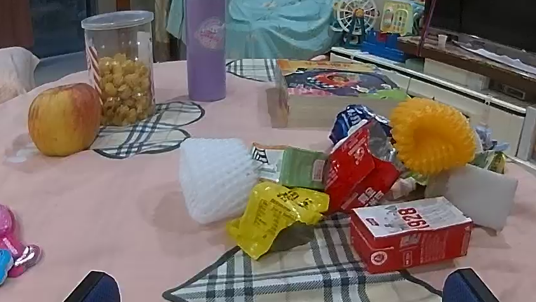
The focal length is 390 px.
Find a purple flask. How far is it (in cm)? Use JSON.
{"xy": [206, 37], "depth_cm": 55.1}
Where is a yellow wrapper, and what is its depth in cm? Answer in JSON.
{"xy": [274, 215], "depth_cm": 26.9}
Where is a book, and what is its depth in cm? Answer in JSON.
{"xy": [329, 89], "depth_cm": 52.6}
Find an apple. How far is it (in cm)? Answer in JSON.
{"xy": [65, 127], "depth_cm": 37.9}
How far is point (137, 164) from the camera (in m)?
0.390
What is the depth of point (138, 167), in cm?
38.7
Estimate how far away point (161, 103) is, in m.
0.572
